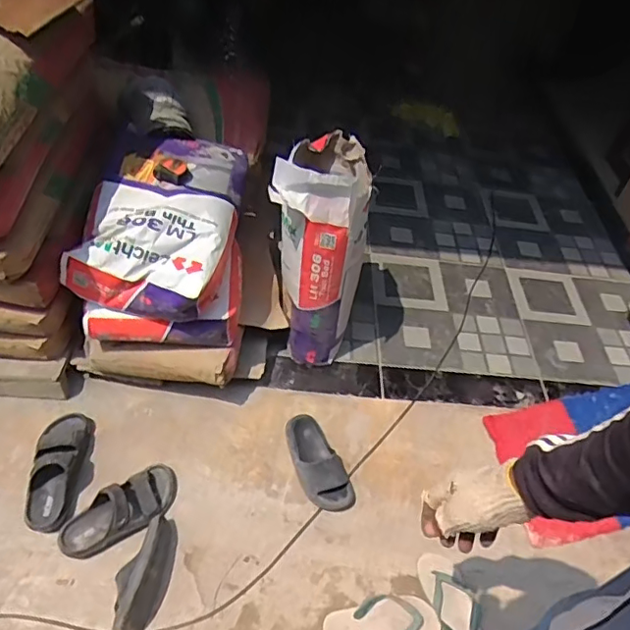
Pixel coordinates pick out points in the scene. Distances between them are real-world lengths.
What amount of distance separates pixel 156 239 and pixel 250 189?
608mm

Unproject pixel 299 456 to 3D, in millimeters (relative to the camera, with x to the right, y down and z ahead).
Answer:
(-41, 383, 1514)

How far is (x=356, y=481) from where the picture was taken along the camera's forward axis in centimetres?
154.7

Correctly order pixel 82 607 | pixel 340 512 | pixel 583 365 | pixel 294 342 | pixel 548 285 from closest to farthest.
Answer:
pixel 82 607
pixel 340 512
pixel 294 342
pixel 583 365
pixel 548 285

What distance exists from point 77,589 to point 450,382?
3.835 feet

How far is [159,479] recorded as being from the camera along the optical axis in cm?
146.0

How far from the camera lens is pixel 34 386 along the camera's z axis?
1522 mm

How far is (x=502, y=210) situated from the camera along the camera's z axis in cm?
235.4

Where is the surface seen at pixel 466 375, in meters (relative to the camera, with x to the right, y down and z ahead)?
(0.487, 0.194, 1.800)

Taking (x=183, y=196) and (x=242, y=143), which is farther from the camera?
(x=242, y=143)

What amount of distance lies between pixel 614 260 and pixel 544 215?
0.34 metres

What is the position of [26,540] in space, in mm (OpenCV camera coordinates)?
(-698, 544, 1354)

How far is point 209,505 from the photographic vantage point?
1.47 metres

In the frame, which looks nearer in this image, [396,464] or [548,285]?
[396,464]

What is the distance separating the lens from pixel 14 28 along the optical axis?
1.05 m

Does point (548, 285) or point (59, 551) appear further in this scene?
point (548, 285)

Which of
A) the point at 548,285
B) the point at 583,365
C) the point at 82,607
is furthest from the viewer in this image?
the point at 548,285

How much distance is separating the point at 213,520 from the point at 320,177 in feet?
2.96

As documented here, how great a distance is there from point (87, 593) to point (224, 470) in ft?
1.38

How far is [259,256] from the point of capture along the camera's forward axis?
1.89 metres

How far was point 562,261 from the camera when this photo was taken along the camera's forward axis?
2260 mm

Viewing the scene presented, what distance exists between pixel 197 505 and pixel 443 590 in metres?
0.66

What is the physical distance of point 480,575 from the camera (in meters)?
1.45
